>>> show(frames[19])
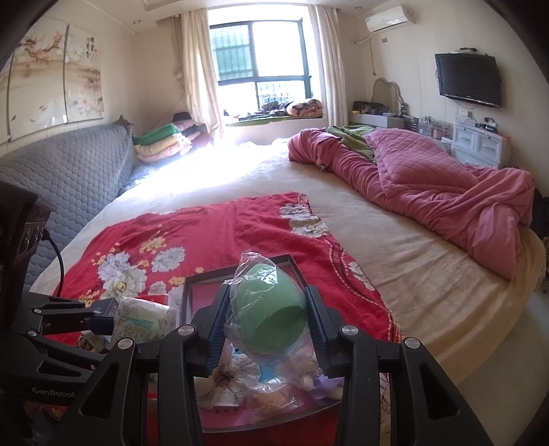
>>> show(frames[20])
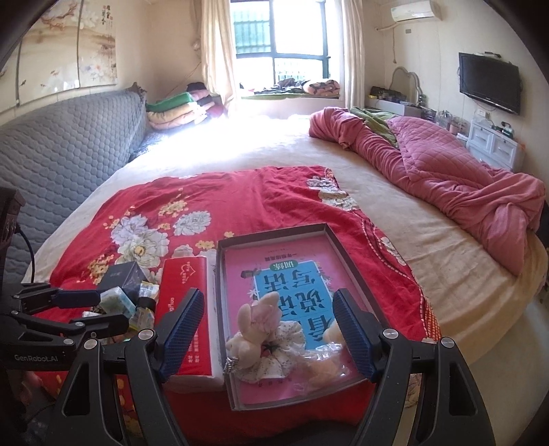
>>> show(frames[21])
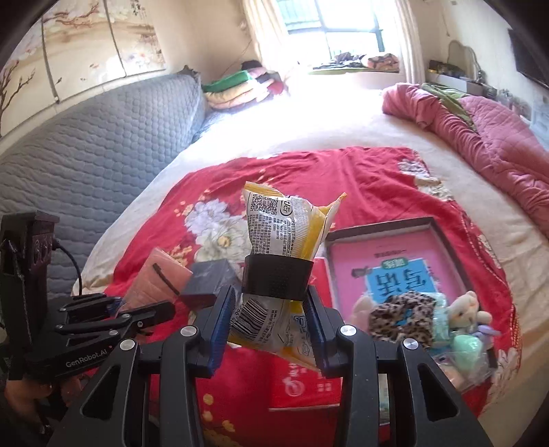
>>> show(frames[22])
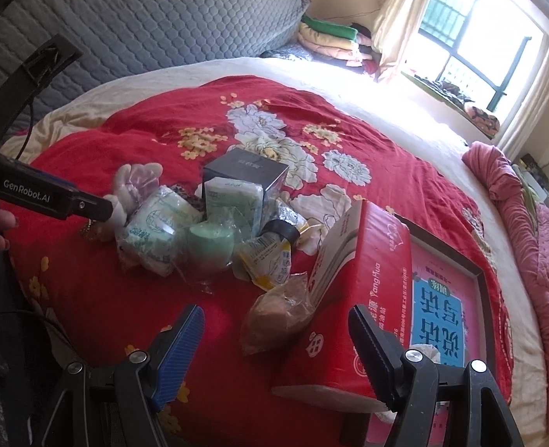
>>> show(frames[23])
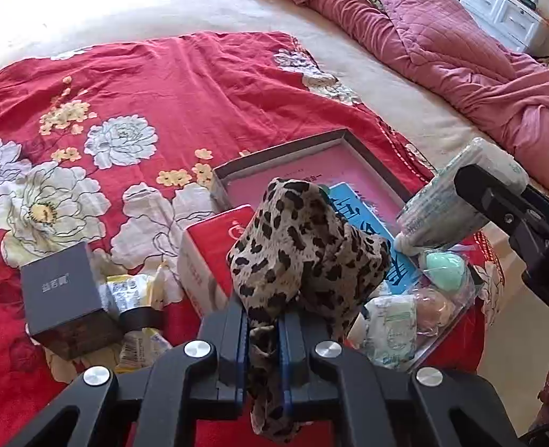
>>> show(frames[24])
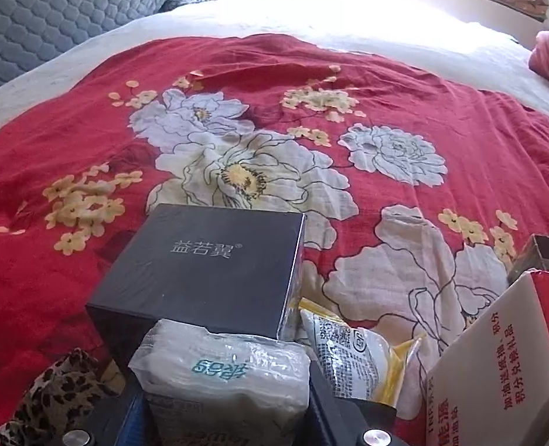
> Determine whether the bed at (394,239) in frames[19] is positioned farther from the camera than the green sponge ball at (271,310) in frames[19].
Yes
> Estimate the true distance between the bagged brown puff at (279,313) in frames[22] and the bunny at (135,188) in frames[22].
A straight line from the bagged brown puff at (279,313) in frames[22] to the bunny at (135,188) in frames[22] would be 19.0 centimeters long.
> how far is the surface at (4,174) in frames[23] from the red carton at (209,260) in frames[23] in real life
A string stretched from the red carton at (209,260) in frames[23] to the surface at (4,174) in frames[23] would measure 35.0 centimeters.
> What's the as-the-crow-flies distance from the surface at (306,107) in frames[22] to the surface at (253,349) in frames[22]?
Between the surface at (306,107) in frames[22] and the surface at (253,349) in frames[22], the distance is 58.2 centimeters.
